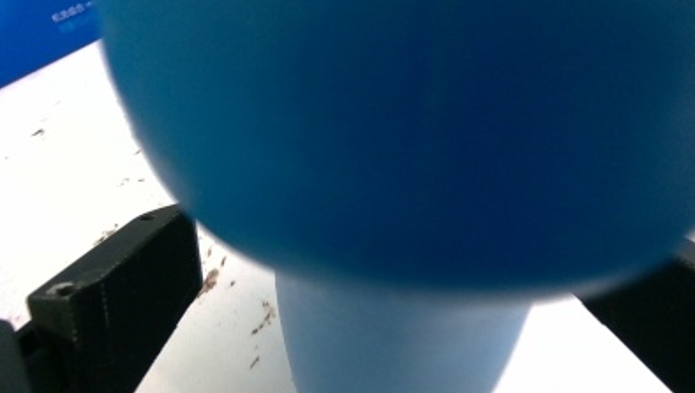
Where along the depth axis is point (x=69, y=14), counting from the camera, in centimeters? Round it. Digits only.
30
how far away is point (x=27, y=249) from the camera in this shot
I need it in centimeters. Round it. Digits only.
19
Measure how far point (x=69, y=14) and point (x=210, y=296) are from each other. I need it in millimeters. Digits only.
283
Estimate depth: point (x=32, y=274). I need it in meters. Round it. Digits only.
0.18
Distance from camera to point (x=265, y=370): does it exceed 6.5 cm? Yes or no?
Yes.
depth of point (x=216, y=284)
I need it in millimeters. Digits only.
176
